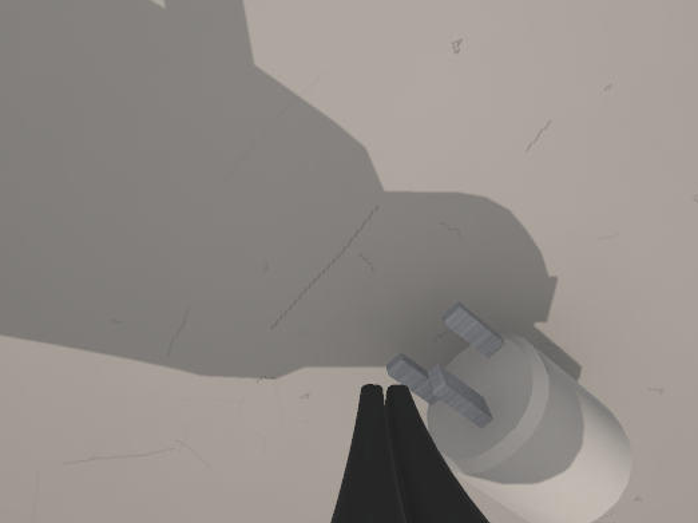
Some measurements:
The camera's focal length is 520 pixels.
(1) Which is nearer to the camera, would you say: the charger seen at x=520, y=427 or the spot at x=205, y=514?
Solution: The charger seen at x=520, y=427.
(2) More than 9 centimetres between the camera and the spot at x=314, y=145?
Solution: Yes.
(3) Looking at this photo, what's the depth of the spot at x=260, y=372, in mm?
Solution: Roughly 160 millimetres.
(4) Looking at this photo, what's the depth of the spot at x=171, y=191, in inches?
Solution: Roughly 5.2 inches.
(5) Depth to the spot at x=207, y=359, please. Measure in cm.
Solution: Roughly 15.7 centimetres.
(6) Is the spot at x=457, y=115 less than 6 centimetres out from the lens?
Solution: No.
